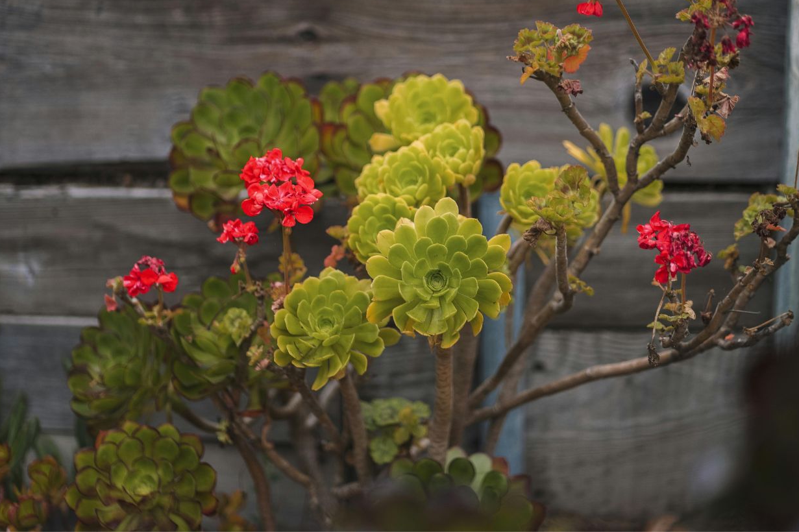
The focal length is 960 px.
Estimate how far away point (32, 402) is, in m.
1.497
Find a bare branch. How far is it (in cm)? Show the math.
Pixel: (583, 129)
Endpoints: (544, 72), (620, 188)
Size in pixels = √((620 − 544)² + (188 − 72)²) = 139 px
Actual size ≈ 13.6 cm
Depth = focal length × actual size ÷ size in pixels = 960 × 13.6 ÷ 139 = 93.9 cm
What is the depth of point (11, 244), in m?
1.467
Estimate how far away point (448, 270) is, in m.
0.902
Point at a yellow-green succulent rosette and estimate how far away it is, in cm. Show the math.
Pixel: (437, 273)
Endpoints: (373, 292), (507, 250)
Size in pixels = √((507 − 373)² + (292 − 250)²) = 140 px
Actual size ≈ 13.3 cm
Depth = focal length × actual size ÷ size in pixels = 960 × 13.3 ÷ 140 = 91.2 cm
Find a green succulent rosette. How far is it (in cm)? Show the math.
Pixel: (239, 141)
Endpoints: (171, 188), (306, 91)
Size in pixels = √((306 − 171)² + (188 − 91)²) = 166 px
Actual size ≈ 22.0 cm
Depth = focal length × actual size ÷ size in pixels = 960 × 22.0 ÷ 166 = 127.2 cm
